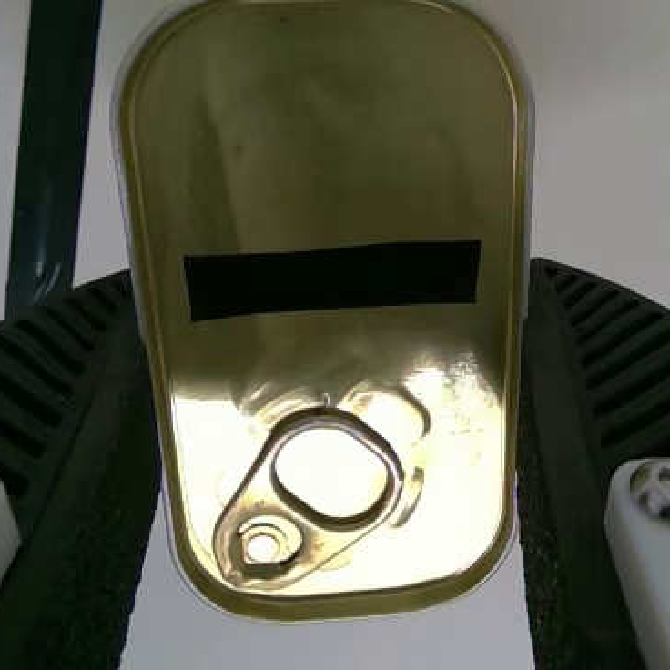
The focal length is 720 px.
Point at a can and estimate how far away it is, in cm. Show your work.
Pixel: (321, 142)
Opposite edges: (139, 309), (523, 297)
Size in the image = √((523 − 139)² + (309 − 297)²) = 384 px
Actual size ≈ 5.4 cm
Depth = focal length × actual size / size in the image = 720 × 5.4 / 384 = 10.1 cm
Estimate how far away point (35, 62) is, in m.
0.190
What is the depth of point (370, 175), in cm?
9.8
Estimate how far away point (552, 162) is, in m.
0.206
